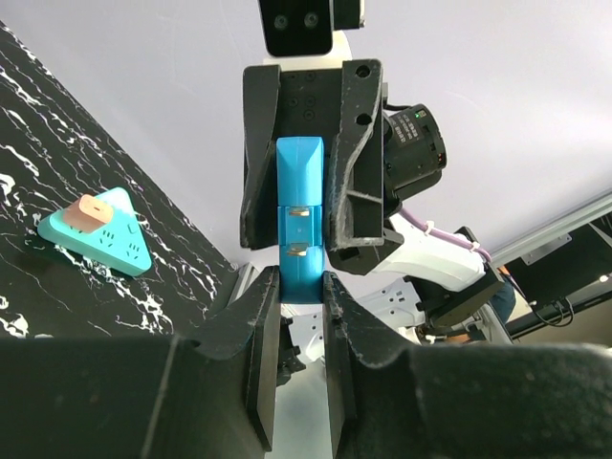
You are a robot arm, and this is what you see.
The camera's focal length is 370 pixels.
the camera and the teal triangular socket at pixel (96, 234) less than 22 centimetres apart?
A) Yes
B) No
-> B) No
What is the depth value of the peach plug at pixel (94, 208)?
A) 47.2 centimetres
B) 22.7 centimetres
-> A) 47.2 centimetres
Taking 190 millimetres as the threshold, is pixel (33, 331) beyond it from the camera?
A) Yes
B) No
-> A) Yes
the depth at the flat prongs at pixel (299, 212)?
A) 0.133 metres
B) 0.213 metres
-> A) 0.133 metres
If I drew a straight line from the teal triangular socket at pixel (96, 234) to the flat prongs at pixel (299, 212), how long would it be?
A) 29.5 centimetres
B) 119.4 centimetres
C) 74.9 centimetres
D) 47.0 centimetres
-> D) 47.0 centimetres
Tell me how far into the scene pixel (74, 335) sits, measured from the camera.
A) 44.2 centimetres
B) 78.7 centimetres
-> A) 44.2 centimetres
